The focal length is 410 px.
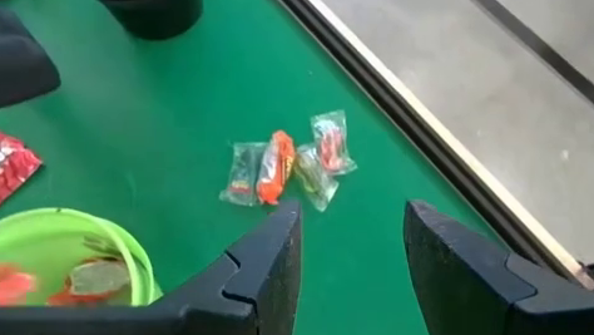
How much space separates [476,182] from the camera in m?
0.416

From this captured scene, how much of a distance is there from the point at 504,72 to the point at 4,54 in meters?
1.601

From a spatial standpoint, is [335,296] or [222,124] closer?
[335,296]

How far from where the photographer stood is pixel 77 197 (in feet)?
1.441

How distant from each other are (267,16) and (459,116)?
1056 millimetres

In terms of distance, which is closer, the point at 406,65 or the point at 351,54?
the point at 351,54

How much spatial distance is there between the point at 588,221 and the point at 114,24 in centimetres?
139.7

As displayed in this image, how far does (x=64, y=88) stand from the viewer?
497 millimetres

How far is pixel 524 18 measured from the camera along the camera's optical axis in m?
1.585

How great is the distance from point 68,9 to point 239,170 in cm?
33.8

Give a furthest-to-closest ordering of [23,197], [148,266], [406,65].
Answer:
[406,65] → [23,197] → [148,266]

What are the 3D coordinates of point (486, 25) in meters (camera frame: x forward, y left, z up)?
(1.571, -0.763, 0.569)

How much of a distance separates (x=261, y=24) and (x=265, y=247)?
0.491m

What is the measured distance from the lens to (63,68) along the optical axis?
0.509 metres

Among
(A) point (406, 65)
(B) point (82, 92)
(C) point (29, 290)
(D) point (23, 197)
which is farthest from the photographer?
(A) point (406, 65)

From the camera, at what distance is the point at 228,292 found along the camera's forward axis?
62 millimetres

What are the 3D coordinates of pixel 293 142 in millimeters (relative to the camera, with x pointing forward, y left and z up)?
(454, 3, 28)

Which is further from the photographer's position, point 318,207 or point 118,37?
point 118,37

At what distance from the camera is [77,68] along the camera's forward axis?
0.508 metres

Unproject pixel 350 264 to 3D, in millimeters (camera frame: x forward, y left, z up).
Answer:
(399, -52, -94)

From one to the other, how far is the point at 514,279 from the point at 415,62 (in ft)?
5.065

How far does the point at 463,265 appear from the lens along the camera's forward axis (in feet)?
0.236

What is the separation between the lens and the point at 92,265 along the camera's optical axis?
1.231 ft
